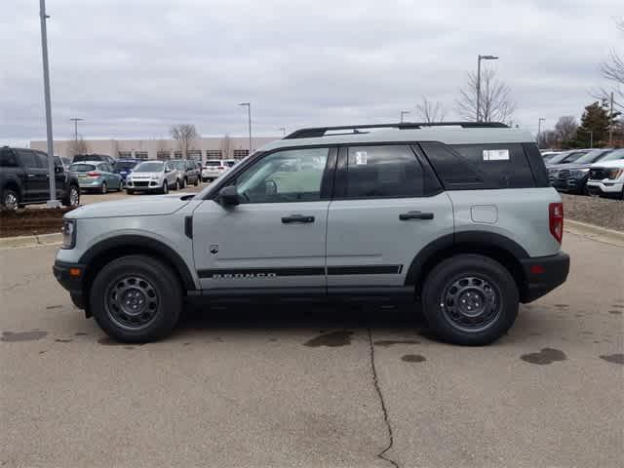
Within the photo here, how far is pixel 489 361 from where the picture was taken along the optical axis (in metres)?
4.81

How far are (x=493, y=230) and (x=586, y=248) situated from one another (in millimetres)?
6106

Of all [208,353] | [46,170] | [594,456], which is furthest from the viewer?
[46,170]

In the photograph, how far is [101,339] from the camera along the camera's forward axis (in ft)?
18.1

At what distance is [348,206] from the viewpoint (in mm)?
5191

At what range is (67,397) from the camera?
414 cm

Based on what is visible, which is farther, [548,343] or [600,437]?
[548,343]

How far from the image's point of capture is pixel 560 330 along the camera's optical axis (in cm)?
567

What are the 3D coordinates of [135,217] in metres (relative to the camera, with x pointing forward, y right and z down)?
(5.27, -1.54, -0.14)

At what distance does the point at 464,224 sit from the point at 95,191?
24.7 m

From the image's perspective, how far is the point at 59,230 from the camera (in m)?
12.0

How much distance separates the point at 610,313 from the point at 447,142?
2.64 metres

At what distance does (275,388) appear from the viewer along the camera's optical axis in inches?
168

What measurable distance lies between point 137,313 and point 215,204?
1.18 meters

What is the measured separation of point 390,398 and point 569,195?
17.0 metres

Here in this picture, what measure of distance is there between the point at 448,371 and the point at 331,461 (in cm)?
161

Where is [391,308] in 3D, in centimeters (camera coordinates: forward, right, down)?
(650, 85, 80)

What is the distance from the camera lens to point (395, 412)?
3.83 meters

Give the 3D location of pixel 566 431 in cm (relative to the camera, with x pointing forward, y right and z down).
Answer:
(355, 149, 116)

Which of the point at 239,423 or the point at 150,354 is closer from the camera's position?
the point at 239,423

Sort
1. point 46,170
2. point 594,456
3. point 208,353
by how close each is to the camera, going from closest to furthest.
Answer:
point 594,456 → point 208,353 → point 46,170

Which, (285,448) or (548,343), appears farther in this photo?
(548,343)

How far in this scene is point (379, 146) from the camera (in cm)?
533
